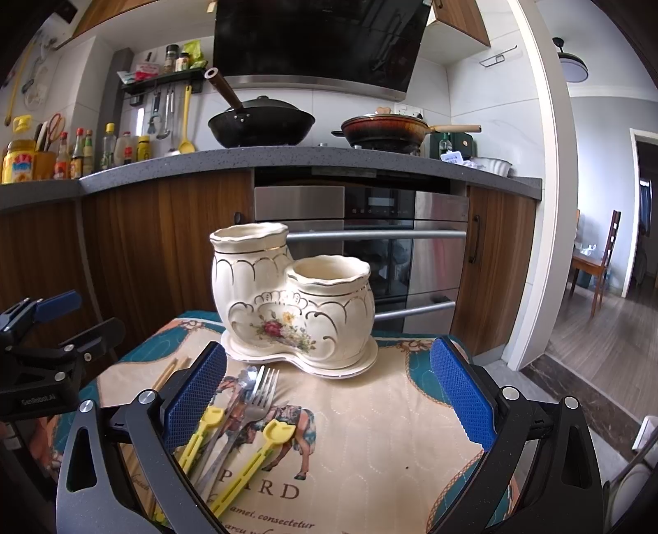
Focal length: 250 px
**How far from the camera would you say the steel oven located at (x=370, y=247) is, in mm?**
604 mm.

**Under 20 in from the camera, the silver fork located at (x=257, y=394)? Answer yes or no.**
Yes.

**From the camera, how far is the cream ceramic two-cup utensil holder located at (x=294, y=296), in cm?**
23 cm.

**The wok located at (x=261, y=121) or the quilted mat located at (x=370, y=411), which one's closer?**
The quilted mat.

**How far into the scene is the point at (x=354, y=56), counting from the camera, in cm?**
79 cm.

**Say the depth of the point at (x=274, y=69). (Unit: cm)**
78 cm.

